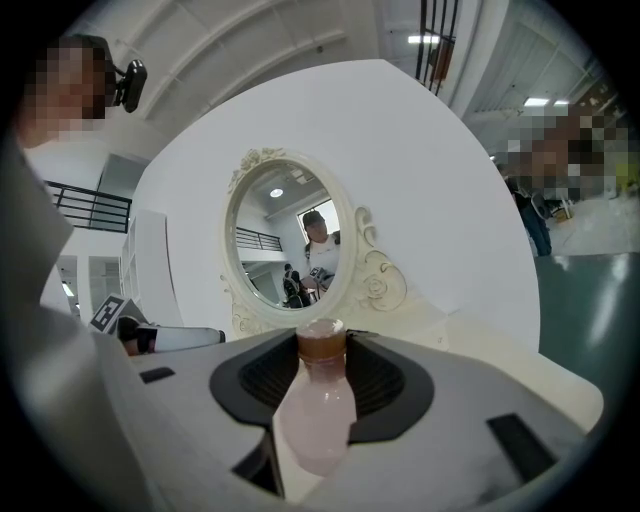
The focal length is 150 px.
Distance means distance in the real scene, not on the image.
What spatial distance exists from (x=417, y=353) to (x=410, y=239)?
40.4 centimetres

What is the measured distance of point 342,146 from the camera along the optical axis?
18.34 inches

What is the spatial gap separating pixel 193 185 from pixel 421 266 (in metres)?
1.29

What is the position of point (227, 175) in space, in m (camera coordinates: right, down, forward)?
(-0.467, -0.387, 0.629)

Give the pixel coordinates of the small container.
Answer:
[318, 410]

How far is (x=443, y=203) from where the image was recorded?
1.240 ft

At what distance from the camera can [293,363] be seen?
9.5 cm

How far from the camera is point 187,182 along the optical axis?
32.16 inches

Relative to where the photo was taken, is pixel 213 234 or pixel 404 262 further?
pixel 213 234

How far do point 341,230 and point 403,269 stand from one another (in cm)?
21.0

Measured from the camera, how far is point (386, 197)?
0.42 m

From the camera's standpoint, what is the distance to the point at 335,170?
46.4 centimetres

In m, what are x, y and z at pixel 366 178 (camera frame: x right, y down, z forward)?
(0.143, -0.238, 0.438)

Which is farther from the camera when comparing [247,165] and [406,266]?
[247,165]

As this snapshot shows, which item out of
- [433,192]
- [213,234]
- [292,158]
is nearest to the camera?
[433,192]

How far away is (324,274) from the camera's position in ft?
1.58

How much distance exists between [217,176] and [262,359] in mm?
924

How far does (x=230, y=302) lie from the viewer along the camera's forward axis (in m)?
0.57
